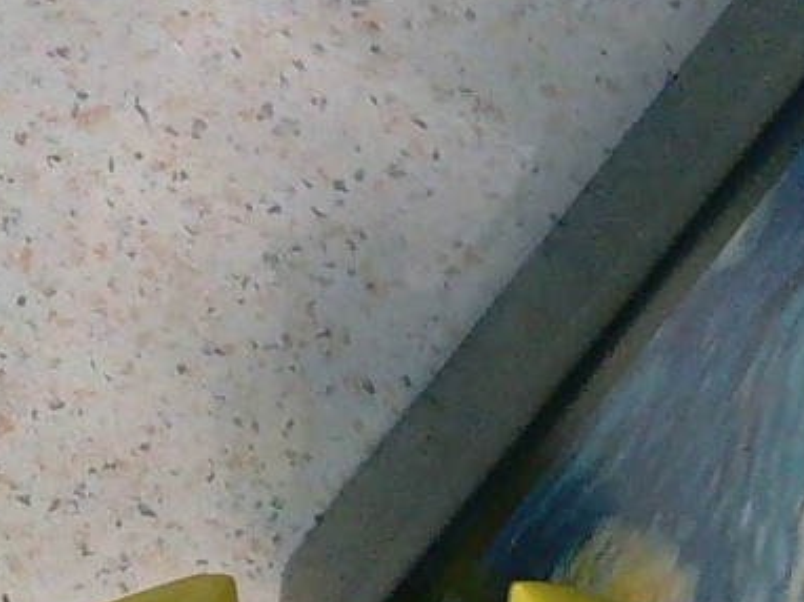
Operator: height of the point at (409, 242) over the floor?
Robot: Its height is 0.0 centimeters.
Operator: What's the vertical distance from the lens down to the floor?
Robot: The camera is at 17.8 centimeters.
